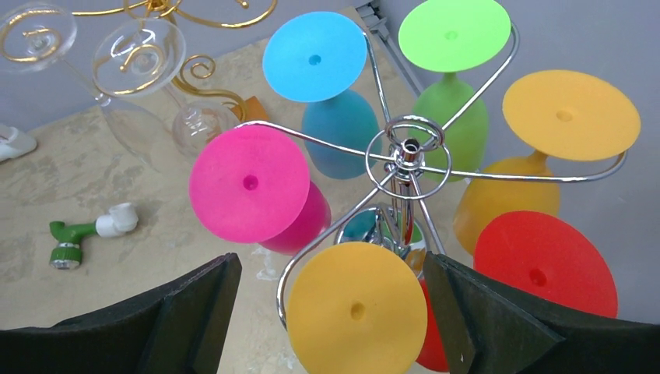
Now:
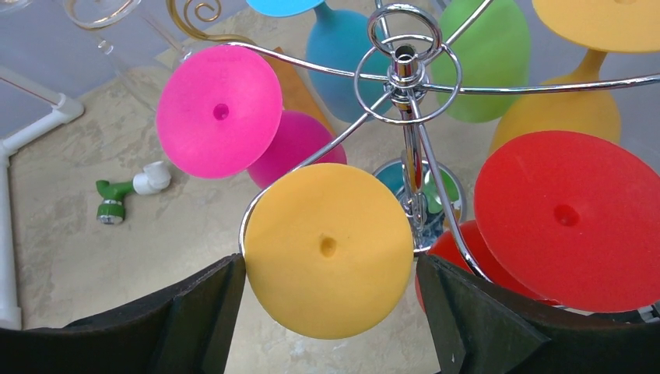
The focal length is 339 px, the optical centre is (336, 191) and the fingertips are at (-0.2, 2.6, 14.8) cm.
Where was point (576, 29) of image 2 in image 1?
[533, 139]
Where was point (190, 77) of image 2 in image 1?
[222, 150]
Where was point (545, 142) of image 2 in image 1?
[519, 220]
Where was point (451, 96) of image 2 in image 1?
[443, 178]
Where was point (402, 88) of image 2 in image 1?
[406, 169]
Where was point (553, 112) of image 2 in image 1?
[514, 188]
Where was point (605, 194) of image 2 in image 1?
[563, 261]
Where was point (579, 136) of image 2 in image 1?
[543, 216]
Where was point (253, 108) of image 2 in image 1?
[283, 182]
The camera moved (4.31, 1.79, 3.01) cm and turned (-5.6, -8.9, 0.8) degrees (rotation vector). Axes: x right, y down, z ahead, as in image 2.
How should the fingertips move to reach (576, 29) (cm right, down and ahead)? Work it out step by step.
Same point in image 1: (533, 139)
Lens distortion: small
With the camera's turn undone = (533, 139) rotated by (5.6, 8.9, -0.8) degrees = (616, 93)
Shift in y = 93 - 29 = 64 px
Pixels from centre = 93 - 191 = -98 px
Depth = (focal length * move down - pixels from centre * move ahead) / shift = (339 * 1.79 - (-98) * 3.01) / 64 = (606.81 - (-294.98)) / 64 = 901.79 / 64 = 14.1 cm
Right of the camera = (x - centre x) * depth / focal length = (576 - 336) * 14.1 / 339 = 10.0 cm
Down from the camera = (y - centre y) * depth / focal length = (29 - 191) * 14.1 / 339 = -6.7 cm
Offset = (right, down, depth) - fingertips = (10.0, -6.7, 14.1) - (-0.2, 2.6, 14.8) = (10.2, -9.3, -0.7) cm
Between the fingers? no
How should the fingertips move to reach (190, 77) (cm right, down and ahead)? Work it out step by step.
Same point in image 1: (222, 150)
Lens distortion: small
With the camera's turn undone = (222, 150) rotated by (5.6, 8.9, -0.8) degrees = (276, 119)
Shift in x = 276 - 190 = 86 px
Pixels from centre = 276 - 336 = -60 px
Depth = (focal length * move right - pixels from centre * move ahead) / shift = (339 * 4.31 - (-60) * 3.01) / 86 = (1461.09 - (-180.6)) / 86 = 1641.69 / 86 = 19.1 cm
Right of the camera = (x - centre x) * depth / focal length = (190 - 336) * 19.1 / 339 = -8.2 cm
Down from the camera = (y - centre y) * depth / focal length = (77 - 191) * 19.1 / 339 = -6.4 cm
Offset = (right, down, depth) - fingertips = (-8.2, -6.4, 19.1) - (-0.2, 2.6, 14.8) = (-8.0, -9.0, 4.3) cm
Between the fingers? no
